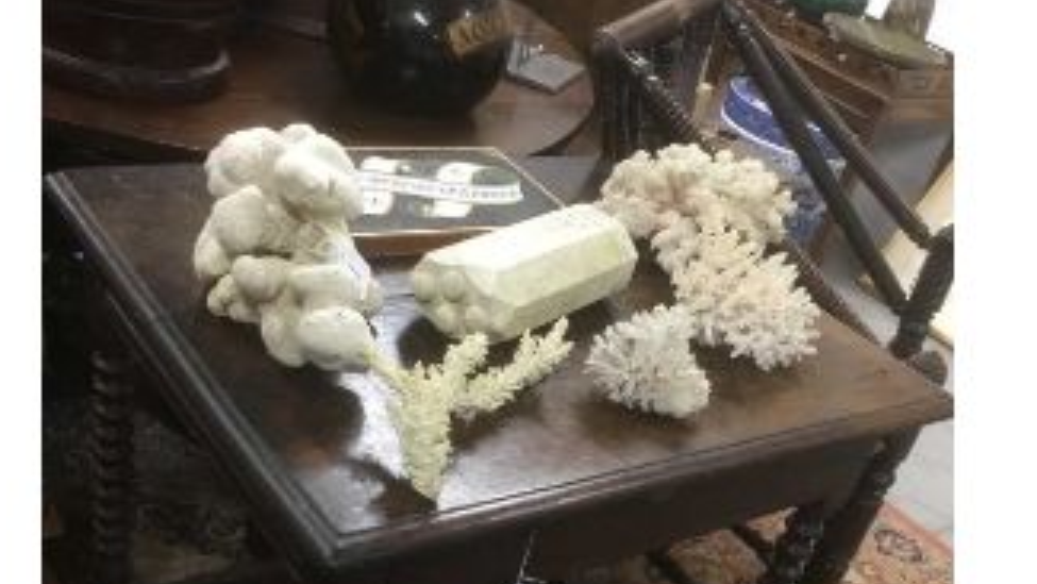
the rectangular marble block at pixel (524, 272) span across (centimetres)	11.6
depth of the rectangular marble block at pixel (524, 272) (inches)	72.4
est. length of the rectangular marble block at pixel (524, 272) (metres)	0.253
